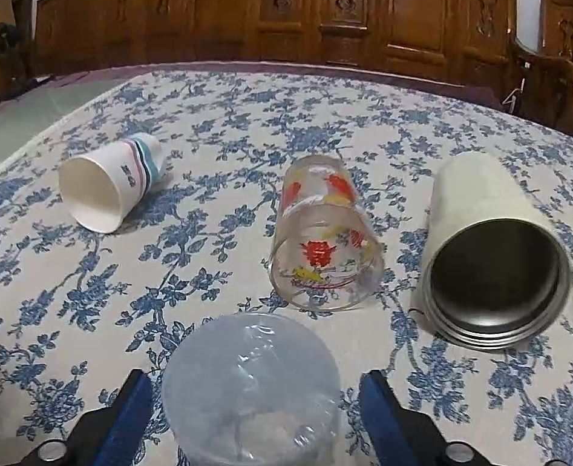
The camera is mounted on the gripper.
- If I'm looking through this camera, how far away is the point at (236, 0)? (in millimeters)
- 1197 mm
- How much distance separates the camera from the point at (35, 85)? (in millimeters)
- 1355 mm
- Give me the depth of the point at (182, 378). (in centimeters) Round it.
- 10 cm
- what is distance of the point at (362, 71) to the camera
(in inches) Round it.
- 45 in
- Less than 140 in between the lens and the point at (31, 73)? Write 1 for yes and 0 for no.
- 1
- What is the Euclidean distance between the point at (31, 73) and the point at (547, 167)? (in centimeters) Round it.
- 215 cm
